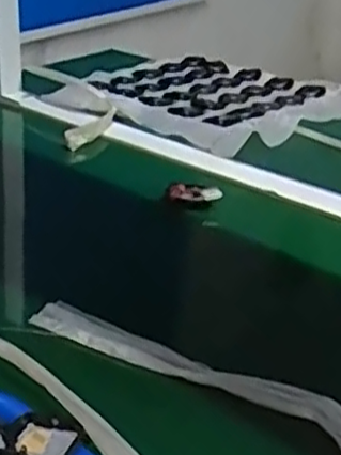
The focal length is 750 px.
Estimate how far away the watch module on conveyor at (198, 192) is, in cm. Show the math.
Edges: (167, 190), (223, 196)
True size ≈ 5.6 cm
Apparent size = √((223 - 167)² + (196 - 190)²) = 56 px
Depth = focal length · true size / apparent size = 750 · 5.6 / 56 = 75.0 cm
